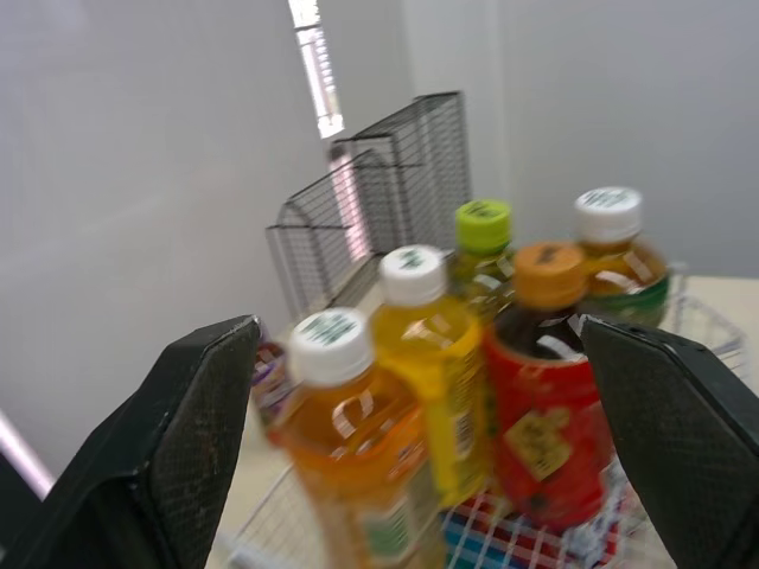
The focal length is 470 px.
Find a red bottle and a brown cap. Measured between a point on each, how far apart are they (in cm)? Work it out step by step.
Red bottle: pixel (552, 441), depth ~ 21.7 cm
Brown cap: pixel (549, 272), depth ~ 19.5 cm
Difference across the image ~ 7.9 cm
Depth difference = 21.7 - 19.5 = 2.2 cm
Distance = sqrt(difference across the image**2 + depth difference**2) = sqrt(7.9**2 + 2.2**2) = 8.2 cm
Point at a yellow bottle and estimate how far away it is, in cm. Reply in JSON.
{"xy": [428, 337], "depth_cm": 21.8}
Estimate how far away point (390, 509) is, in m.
0.188
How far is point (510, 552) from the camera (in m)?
0.282
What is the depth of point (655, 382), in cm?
7.5
